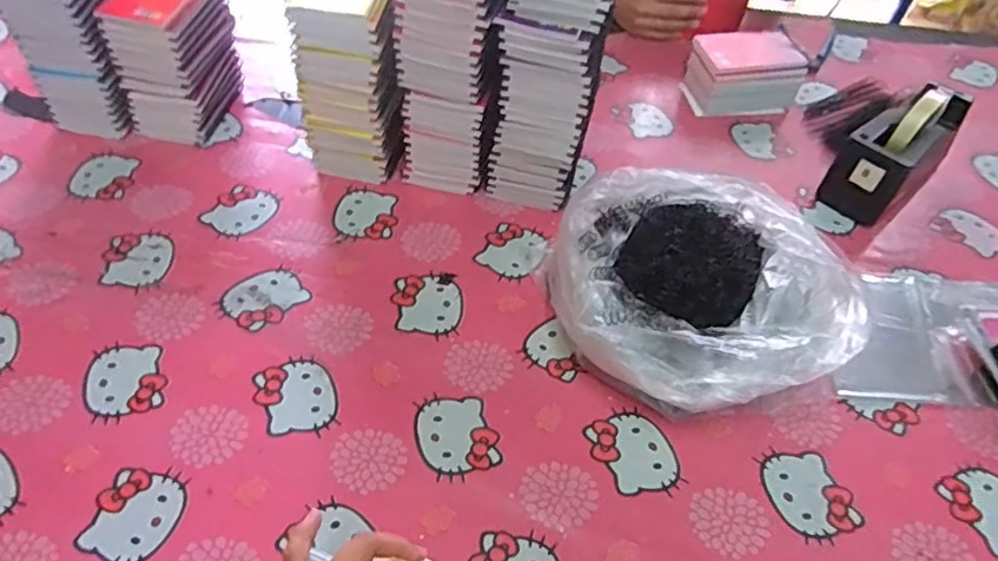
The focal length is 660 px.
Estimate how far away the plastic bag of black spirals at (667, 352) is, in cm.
63.5
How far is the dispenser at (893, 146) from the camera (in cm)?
78.9
